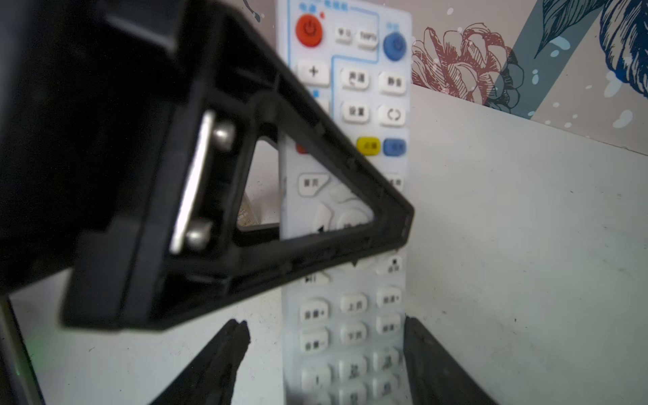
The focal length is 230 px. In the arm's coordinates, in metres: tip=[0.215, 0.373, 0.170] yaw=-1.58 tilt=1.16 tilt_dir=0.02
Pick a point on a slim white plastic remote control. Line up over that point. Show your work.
Slim white plastic remote control: at (343, 43)
Spot straight below the gripper: (320, 328)
Gap right in the image ≈ 0.012 m
Gap up in the image ≈ 0.063 m
Image right, in the arm's axes = (cos(yaw), sin(yaw)) = (cos(-1.58), sin(-1.58)) = (-0.009, -1.000)
Image up, in the arm's axes = (-sin(yaw), cos(yaw)) = (1.000, -0.009)
Move = gap right · image right + gap up · image up = 0.012 · (-0.009, -1.000) + 0.063 · (1.000, -0.009) = (0.063, -0.013) m
New position = tip + move = (0.215, 0.373) + (0.063, -0.013) = (0.278, 0.360) m
Distance to move = √(0.063² + (-0.013)²) = 0.064 m
Already lined up (within 0.02 m)? 0.064 ≥ 0.02, so no
